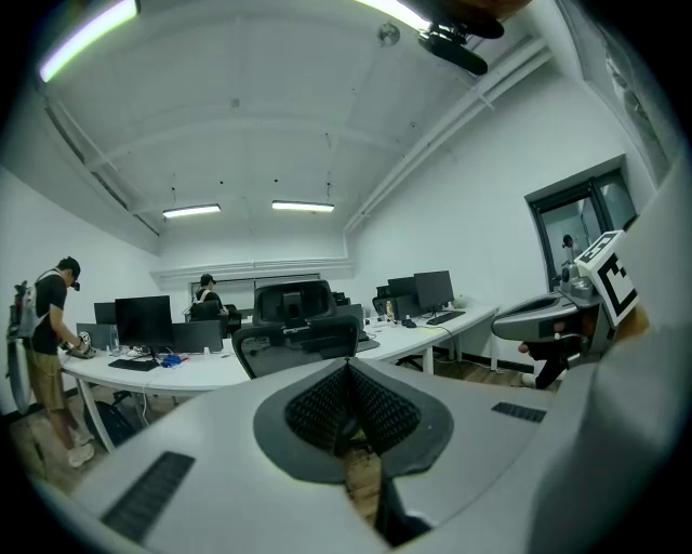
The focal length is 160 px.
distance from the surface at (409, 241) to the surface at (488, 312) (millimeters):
1783
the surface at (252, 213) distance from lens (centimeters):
379
